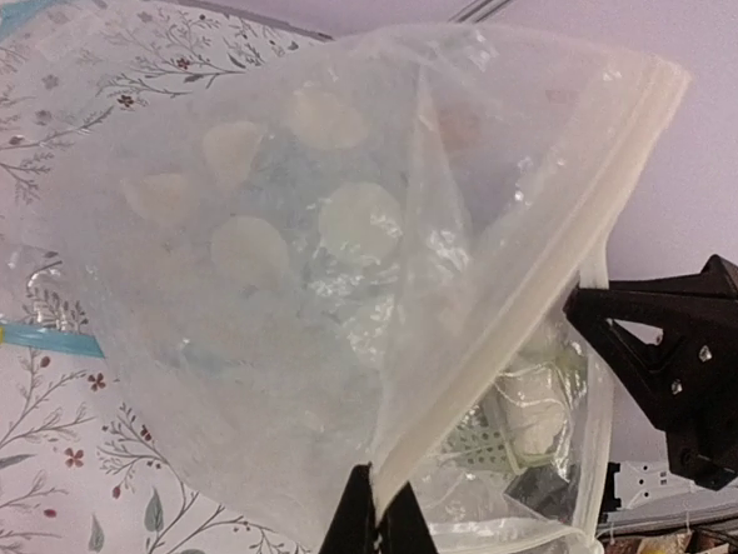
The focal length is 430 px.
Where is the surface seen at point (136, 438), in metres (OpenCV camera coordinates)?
(-0.159, 0.111, 0.249)

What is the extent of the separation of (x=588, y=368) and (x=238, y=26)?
525mm

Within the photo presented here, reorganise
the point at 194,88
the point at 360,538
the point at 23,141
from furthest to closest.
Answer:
the point at 194,88 → the point at 23,141 → the point at 360,538

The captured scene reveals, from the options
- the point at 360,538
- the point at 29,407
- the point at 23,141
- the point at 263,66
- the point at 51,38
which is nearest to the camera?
the point at 360,538

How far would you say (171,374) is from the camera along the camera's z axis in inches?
11.19

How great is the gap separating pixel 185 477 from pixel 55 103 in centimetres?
31.4

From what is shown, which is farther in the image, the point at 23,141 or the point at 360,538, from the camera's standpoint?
the point at 23,141

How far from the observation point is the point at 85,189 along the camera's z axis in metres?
0.275

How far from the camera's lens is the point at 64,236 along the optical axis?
25.4 cm

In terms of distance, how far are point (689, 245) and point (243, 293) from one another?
63.0cm

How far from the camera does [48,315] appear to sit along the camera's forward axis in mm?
231

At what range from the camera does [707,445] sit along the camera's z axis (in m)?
0.131

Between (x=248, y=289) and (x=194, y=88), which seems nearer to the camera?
(x=248, y=289)

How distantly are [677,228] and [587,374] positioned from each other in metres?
0.533

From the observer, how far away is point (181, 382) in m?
0.287

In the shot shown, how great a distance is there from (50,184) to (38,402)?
0.519 ft

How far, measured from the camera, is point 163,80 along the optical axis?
355 millimetres

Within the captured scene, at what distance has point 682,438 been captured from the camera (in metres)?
0.142

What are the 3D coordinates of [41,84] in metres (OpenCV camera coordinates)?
(-0.277, -0.159, 0.261)

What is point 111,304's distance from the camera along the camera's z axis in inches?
10.61

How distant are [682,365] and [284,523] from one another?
29.7cm

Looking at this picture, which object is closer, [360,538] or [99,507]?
[360,538]

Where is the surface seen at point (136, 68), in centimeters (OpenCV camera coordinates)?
(-22.5, -20.0, 33.6)
